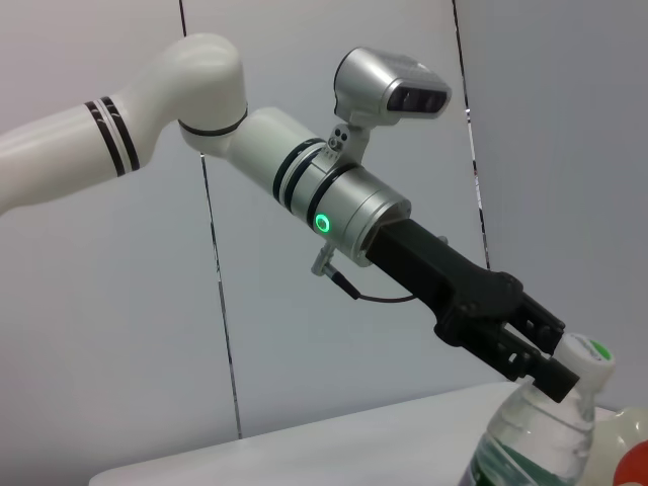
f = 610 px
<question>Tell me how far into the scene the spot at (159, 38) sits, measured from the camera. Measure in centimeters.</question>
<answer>81.5 cm</answer>
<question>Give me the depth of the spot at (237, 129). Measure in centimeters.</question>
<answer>48.0 cm</answer>
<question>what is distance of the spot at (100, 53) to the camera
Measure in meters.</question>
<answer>0.795 m</answer>
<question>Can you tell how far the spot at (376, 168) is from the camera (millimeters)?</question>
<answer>895 mm</answer>
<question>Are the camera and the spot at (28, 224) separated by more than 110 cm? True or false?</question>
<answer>false</answer>
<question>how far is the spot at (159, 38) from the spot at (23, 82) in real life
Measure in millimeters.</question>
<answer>177 mm</answer>
